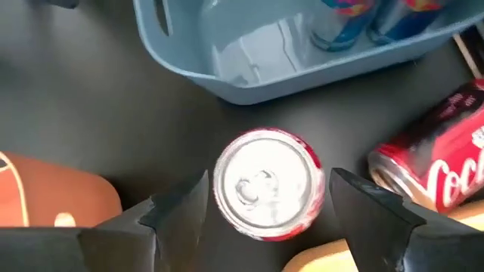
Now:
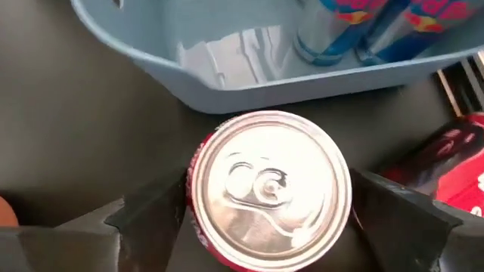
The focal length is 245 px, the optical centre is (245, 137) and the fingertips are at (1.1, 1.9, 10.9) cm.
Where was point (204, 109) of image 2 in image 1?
[240, 102]
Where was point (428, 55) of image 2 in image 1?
[439, 26]
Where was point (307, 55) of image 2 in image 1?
[322, 44]
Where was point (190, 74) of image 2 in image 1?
[224, 81]
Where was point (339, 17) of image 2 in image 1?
[340, 12]
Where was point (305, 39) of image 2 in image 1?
[317, 31]
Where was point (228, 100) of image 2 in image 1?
[258, 93]
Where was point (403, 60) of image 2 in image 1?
[412, 35]
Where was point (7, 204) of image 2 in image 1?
[111, 186]
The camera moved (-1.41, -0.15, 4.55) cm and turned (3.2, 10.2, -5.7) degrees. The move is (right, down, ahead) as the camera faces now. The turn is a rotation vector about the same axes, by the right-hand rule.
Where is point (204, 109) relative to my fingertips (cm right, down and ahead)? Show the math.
Match in image 1: (240, 102)
Lens distortion: small
Corrected for the turn = (240, 102) rotated by (-3.2, -10.2, 5.7) degrees = (199, 113)
Disparity in x = 199 - 204 = -5 px, too small to triangulate
Estimated depth: about 17.8 cm
Right of the camera = (x - centre x) * depth / focal length = (204 - 245) * 17.8 / 245 = -3.0 cm
Down from the camera = (y - centre y) * depth / focal length = (109 - 137) * 17.8 / 245 = -2.0 cm
From the fingertips = (right, down, depth) - fingertips = (-3.0, -2.0, 17.8) - (1.1, 1.9, 10.9) = (-4.1, -3.9, 6.9) cm
Would the fingertips close on that exact spot? no
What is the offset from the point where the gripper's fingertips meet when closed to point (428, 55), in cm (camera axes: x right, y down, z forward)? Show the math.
Match in image 1: (439, 26)
Lens distortion: small
Corrected for the turn = (439, 26) rotated by (-3.2, -10.2, 5.7) degrees = (381, 68)
Disparity in x = 381 - 428 = -47 px
Pixels from centre = 381 - 245 = 136 px
Depth = (focal length * move right - pixels from centre * move ahead) / disparity = (245 * (-1.41) - 136 * 4.55) / (-47) = (-345.45 - 618.8) / (-47) = -964.25 / (-47) = 20.5 cm
Right of the camera: about 15.6 cm
Down from the camera: about -7.0 cm
From the fingertips = (right, down, depth) - fingertips = (15.6, -7.0, 20.5) - (1.1, 1.9, 10.9) = (14.5, -8.9, 9.6) cm
Would the fingertips close on that exact spot? no
